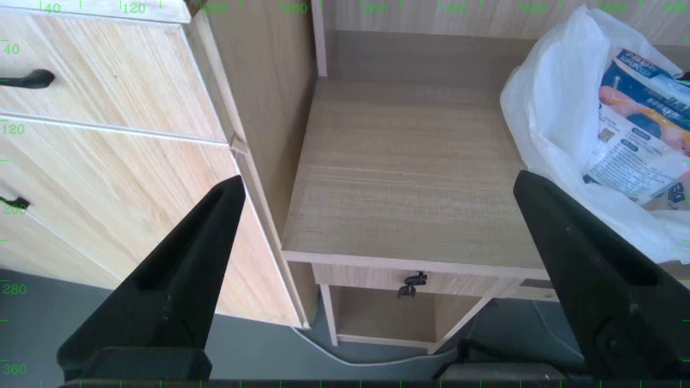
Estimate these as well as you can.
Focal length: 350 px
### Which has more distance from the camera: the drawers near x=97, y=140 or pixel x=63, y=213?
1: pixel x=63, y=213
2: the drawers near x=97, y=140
1

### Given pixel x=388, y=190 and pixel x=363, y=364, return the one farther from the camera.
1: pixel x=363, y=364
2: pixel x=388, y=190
1

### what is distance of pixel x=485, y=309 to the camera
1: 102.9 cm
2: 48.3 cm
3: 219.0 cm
1

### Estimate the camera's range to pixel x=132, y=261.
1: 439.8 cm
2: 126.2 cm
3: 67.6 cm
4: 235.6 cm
3

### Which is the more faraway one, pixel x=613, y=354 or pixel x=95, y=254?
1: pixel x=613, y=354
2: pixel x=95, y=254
2

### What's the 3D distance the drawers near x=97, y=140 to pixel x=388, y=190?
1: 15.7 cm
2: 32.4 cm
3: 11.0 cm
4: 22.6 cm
2

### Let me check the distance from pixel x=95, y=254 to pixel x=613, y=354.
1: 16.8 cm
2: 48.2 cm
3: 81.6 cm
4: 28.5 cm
3

